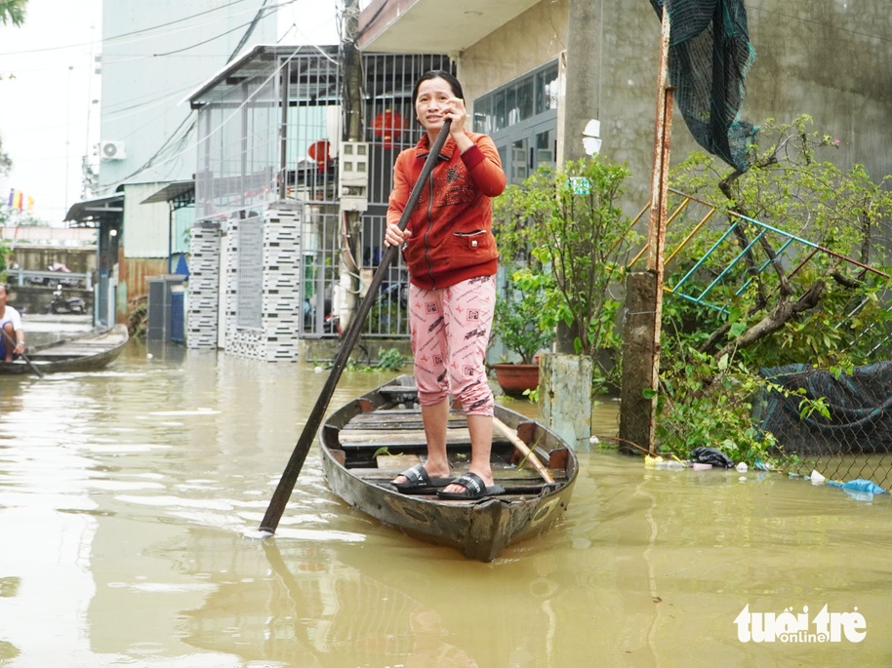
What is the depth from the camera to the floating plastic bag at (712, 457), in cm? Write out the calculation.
Opposite edges: (690, 454), (734, 463)
Physical size across the view ≈ 30.5 cm
Apparent size = √((734 - 690)² + (463 - 454)²) = 45 px
Focal length ≈ 1060 px
Distance from the camera = focal length · physical size / apparent size = 1060 · 30.5 / 45 = 718.4 cm
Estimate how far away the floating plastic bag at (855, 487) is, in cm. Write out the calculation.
Opposite edges: (825, 482), (885, 490)
Physical size across the view ≈ 35.4 cm
Apparent size = √((885 - 825)² + (490 - 482)²) = 61 px
Distance from the camera = focal length · physical size / apparent size = 1060 · 35.4 / 61 = 615.1 cm
